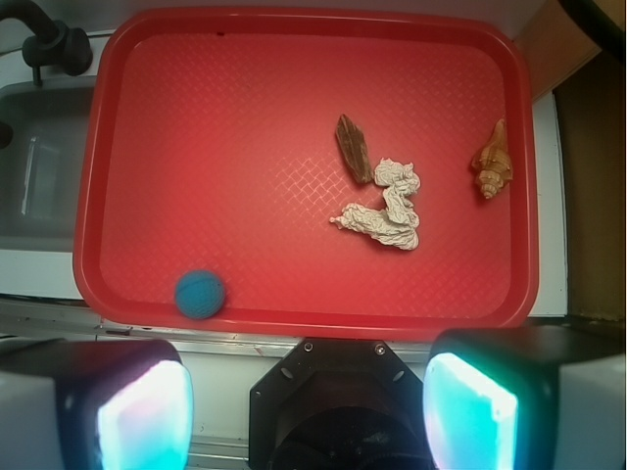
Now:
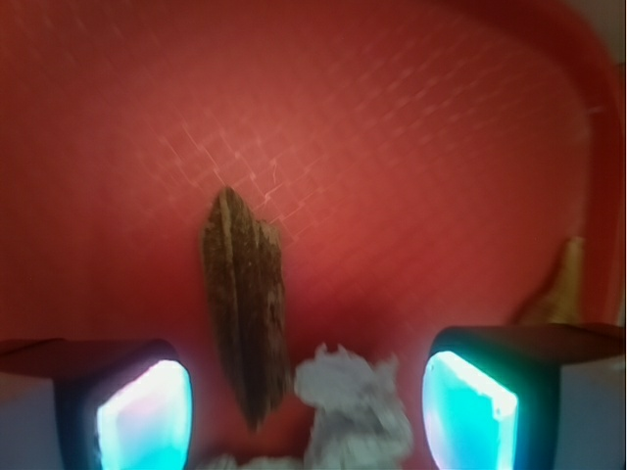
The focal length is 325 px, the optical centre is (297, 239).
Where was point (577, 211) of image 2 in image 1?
[500, 108]
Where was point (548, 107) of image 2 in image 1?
[472, 67]
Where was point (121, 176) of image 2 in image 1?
[306, 120]
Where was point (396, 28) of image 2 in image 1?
[393, 55]
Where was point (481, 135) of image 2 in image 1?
[438, 85]
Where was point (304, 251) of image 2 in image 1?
[371, 137]
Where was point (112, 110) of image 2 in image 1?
[300, 101]
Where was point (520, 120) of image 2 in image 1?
[457, 76]
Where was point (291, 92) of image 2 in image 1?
[358, 85]
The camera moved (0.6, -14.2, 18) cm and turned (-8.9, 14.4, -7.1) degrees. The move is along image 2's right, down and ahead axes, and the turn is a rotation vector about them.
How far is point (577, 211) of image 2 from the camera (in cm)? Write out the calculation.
Match in image 1: (500, 108)
Lens distortion: too large to triangulate
Depth ~ 13.9 cm
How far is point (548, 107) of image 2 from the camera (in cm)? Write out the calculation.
Match in image 1: (472, 67)
Lens distortion: too large to triangulate
Depth ~ 13.3 cm
